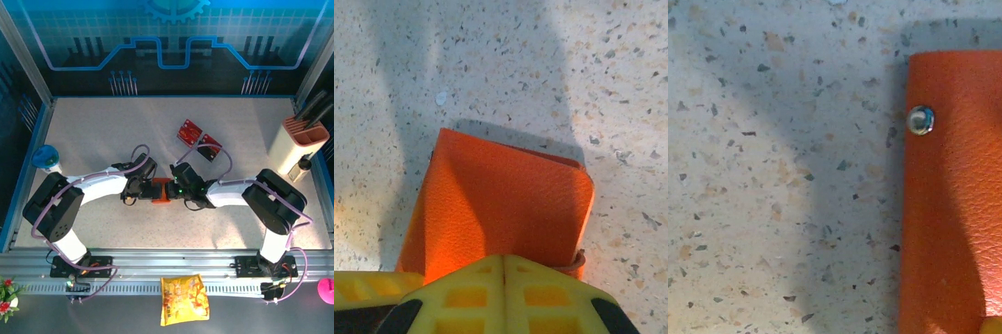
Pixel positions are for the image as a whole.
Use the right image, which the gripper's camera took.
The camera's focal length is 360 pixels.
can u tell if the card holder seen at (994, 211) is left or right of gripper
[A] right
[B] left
A
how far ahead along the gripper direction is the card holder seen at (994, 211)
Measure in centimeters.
0.6 cm
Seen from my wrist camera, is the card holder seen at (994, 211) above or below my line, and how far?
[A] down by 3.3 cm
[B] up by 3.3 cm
B
